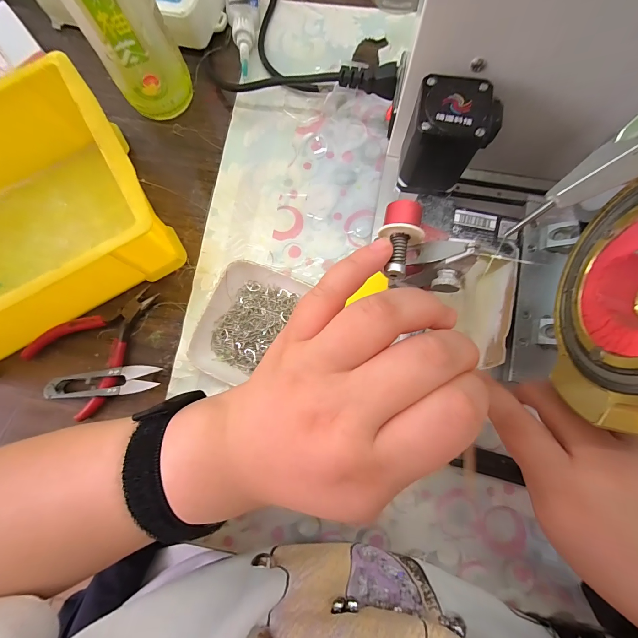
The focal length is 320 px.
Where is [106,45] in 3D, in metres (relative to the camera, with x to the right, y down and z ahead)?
(-0.165, -0.213, 0.248)

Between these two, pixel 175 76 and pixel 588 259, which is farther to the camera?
pixel 175 76

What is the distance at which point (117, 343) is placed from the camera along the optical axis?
27.1 centimetres

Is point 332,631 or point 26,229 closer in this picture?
point 332,631

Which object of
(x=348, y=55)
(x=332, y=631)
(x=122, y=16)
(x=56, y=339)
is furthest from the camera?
(x=348, y=55)

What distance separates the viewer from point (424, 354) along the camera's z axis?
0.11 meters

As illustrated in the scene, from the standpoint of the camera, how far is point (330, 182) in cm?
30.1

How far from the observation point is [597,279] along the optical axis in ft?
0.49

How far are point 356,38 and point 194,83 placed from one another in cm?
17.4

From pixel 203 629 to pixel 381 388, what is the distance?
0.447ft

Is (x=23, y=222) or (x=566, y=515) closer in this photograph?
(x=566, y=515)

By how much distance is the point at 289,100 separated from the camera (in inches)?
12.50

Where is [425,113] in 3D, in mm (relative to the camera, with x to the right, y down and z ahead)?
(62, -120, 186)

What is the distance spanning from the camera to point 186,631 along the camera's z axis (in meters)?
0.14

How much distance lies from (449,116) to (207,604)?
0.28 metres

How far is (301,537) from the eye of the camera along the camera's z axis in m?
0.24

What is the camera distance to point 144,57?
0.26 metres

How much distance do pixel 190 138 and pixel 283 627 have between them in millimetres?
383

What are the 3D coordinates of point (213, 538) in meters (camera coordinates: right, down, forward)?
(-0.083, 0.172, 0.250)

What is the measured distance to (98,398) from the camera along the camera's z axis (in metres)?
0.26

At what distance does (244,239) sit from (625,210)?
256 millimetres

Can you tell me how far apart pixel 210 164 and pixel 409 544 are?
0.38 meters

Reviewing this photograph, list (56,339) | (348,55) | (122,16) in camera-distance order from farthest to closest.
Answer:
(348,55) → (56,339) → (122,16)
